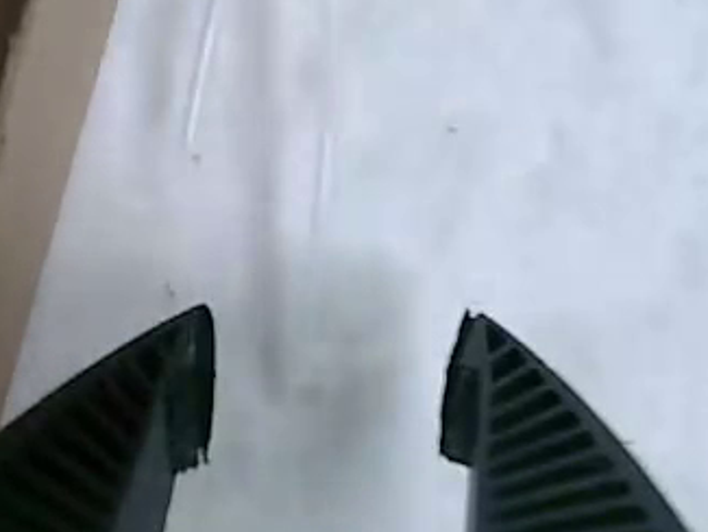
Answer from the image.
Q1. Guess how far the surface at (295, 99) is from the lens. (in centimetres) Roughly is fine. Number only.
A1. 14

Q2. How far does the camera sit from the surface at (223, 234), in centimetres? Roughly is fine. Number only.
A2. 14

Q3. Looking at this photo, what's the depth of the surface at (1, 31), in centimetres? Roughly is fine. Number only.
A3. 14

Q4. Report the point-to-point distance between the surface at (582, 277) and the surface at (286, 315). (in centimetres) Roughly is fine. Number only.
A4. 4

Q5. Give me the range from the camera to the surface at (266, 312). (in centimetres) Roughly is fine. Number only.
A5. 14

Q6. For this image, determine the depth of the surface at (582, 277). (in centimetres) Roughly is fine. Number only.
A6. 15

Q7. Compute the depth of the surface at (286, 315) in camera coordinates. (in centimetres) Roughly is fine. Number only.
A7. 14

